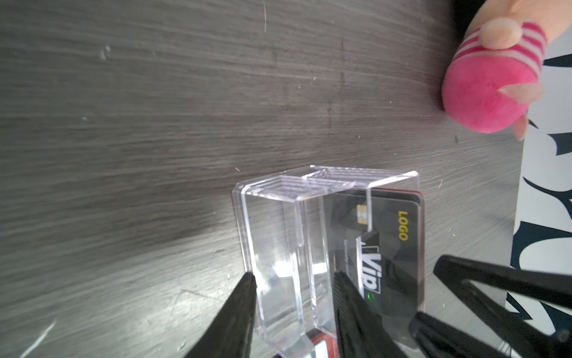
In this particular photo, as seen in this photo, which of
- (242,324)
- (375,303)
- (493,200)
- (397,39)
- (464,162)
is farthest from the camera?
(493,200)

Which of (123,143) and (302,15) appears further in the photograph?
(302,15)

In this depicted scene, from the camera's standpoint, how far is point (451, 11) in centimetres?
22.7

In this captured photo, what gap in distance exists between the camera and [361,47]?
6.43 inches

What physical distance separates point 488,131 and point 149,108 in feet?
0.983

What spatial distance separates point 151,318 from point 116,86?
0.367ft

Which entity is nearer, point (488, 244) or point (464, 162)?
point (464, 162)

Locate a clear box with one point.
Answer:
(272, 232)

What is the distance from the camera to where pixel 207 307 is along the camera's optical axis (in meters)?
0.123

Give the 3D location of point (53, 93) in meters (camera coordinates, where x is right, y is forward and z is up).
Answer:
(-0.098, 0.082, 0.030)

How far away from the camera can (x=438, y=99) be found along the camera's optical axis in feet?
0.760

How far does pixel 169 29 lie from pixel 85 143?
6.3 cm

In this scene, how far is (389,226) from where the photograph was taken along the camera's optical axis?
10.8 cm

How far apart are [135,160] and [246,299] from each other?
0.081 meters

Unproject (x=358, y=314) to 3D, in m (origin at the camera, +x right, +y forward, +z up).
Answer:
(0.023, 0.068, -0.045)

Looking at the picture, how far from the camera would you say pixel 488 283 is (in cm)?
11.1

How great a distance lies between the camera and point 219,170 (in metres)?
0.118

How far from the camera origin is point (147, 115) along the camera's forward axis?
98mm
